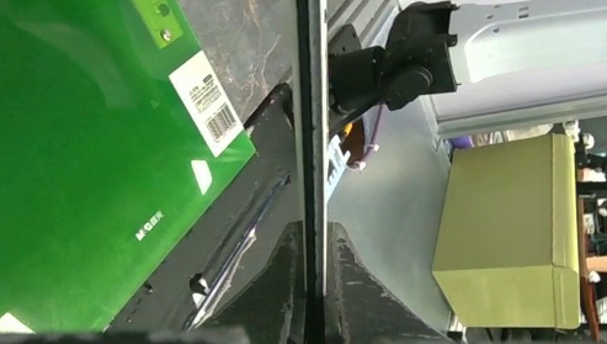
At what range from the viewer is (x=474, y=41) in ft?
1.533

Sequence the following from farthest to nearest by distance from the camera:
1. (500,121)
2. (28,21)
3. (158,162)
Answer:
(500,121)
(158,162)
(28,21)

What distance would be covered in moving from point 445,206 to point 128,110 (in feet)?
2.140

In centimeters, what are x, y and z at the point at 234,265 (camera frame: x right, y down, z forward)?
(-5.4, 7.3, 42.3)

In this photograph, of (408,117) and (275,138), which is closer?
(275,138)

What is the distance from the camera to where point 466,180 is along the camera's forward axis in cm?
90.6

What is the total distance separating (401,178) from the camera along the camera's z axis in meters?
0.749

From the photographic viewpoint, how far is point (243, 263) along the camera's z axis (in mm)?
431

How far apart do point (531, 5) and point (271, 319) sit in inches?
18.41

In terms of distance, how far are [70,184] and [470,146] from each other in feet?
2.614

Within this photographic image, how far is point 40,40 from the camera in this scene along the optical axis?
30.3cm

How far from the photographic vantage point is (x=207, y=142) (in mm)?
402

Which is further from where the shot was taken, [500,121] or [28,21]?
[500,121]

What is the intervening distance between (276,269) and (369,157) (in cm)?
57.4

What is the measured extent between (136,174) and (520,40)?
1.106 ft

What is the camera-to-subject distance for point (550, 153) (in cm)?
84.5

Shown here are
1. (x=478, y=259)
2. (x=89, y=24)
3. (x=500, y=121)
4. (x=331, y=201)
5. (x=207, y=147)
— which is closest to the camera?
(x=89, y=24)

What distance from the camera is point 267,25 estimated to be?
0.506 meters

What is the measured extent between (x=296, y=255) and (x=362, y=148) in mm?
538

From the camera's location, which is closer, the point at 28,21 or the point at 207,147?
the point at 28,21

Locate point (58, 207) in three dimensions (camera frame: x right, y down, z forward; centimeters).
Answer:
(-13.7, 2.0, 30.3)

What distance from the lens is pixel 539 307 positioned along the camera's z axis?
0.778 meters

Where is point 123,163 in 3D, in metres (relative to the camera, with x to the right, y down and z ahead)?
(-0.114, -0.006, 0.341)
